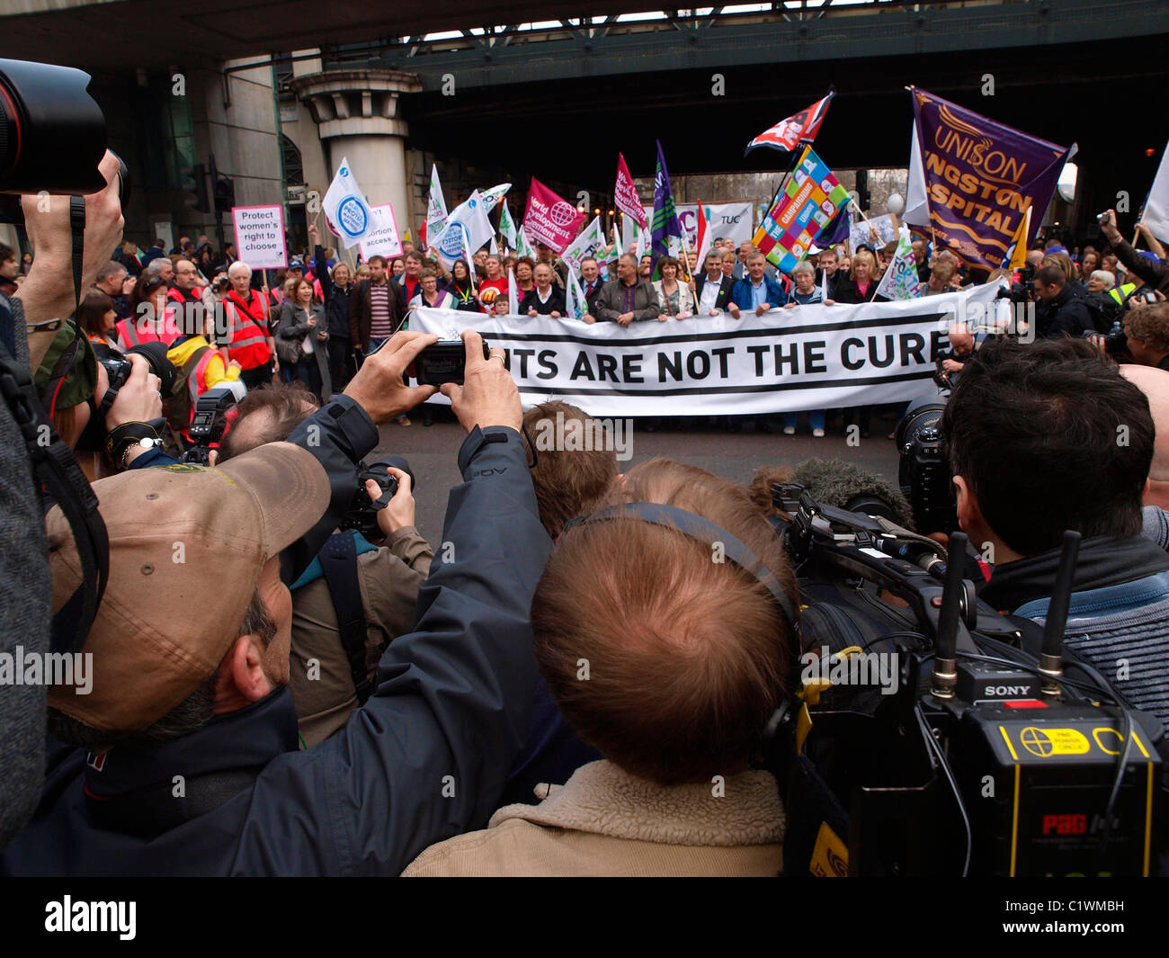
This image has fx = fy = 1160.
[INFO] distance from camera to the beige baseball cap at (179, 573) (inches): 28.2
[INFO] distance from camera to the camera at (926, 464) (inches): 48.5
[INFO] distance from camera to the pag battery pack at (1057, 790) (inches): 24.4
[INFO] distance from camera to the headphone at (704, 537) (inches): 28.5
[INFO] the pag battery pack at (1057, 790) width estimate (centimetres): 9.9
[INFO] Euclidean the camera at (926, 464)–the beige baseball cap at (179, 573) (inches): 31.7
